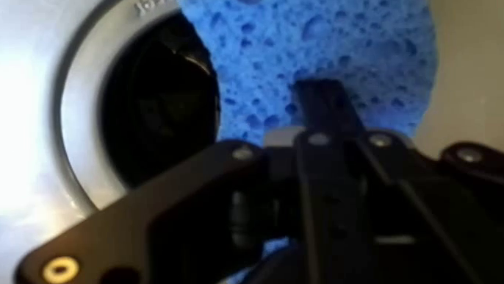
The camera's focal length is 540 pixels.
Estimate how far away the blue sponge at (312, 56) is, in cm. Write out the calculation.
Real size ≈ 6.6 cm
Edges: (216, 72), (434, 38)
Apparent size = √((434 - 216)² + (72 - 38)²) = 221 px
Depth = focal length · real size / apparent size = 540 · 6.6 / 221 = 16.1 cm
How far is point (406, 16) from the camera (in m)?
0.157
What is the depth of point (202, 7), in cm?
15.4
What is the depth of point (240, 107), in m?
0.169
